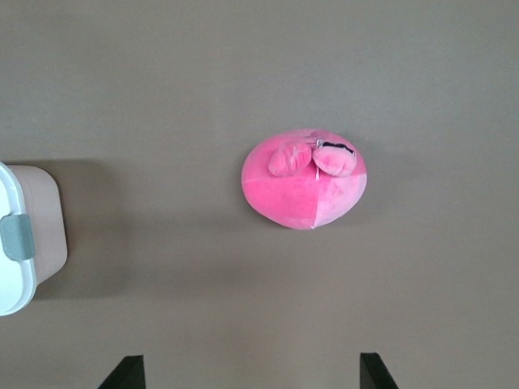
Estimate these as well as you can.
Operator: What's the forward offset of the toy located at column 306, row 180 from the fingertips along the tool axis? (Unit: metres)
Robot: 0.325 m
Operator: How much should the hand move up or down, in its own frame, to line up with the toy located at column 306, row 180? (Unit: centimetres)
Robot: 8.4 cm up
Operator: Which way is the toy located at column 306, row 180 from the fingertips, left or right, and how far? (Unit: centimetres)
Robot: 5.2 cm right
